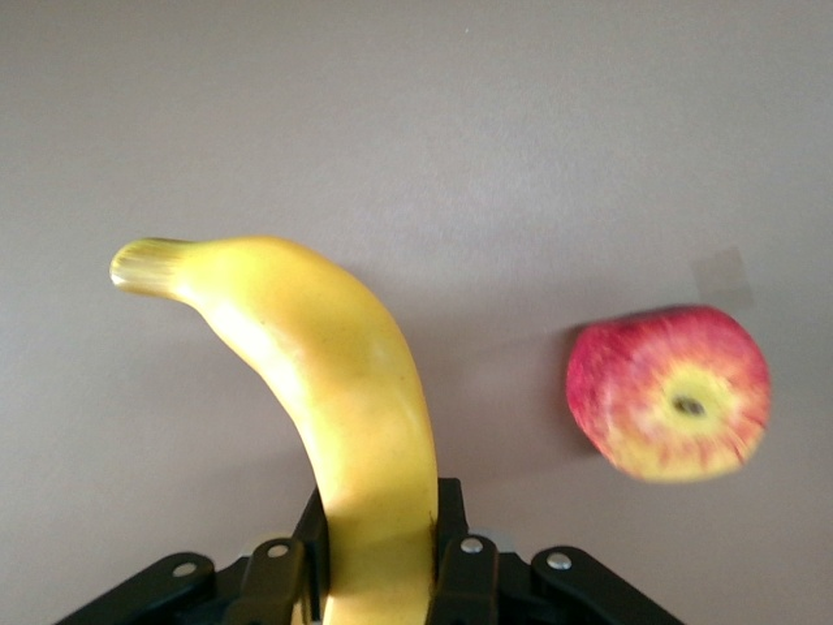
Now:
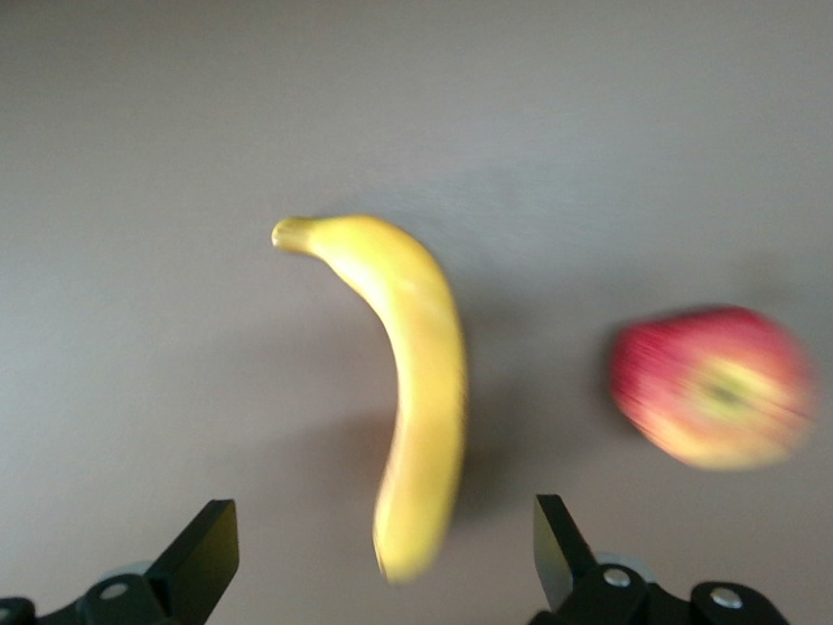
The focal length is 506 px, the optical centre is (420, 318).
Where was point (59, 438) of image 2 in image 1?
out of view
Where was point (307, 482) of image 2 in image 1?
[227, 497]
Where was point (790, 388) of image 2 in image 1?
[749, 393]
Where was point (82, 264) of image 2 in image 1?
out of view
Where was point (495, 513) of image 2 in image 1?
hidden
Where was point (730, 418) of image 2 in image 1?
[688, 428]
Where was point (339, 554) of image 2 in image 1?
hidden
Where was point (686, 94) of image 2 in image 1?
[645, 84]
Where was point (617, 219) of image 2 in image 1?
[572, 213]
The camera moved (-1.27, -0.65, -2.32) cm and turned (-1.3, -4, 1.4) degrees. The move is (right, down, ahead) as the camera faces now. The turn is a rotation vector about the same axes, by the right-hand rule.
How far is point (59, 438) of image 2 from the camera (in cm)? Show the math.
Same point in image 1: out of view, so can't triangulate
Estimated depth ~ 28.2 cm
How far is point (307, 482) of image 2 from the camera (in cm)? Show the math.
Same point in image 1: (227, 497)
Lens distortion: small
Corrected for the turn = (227, 497) rotated by (1.3, 4, -1.4) degrees = (272, 484)
Parallax in x = 272 - 307 = -35 px
Pixels from centre = 272 - 420 = -148 px
Depth = (focal length * move right - pixels from centre * move ahead) / parallax = (506 * (-1.27) - (-148) * (-2.32)) / (-35) = (-642.62 - 343.36) / (-35) = -985.98 / (-35) = 28.2 cm
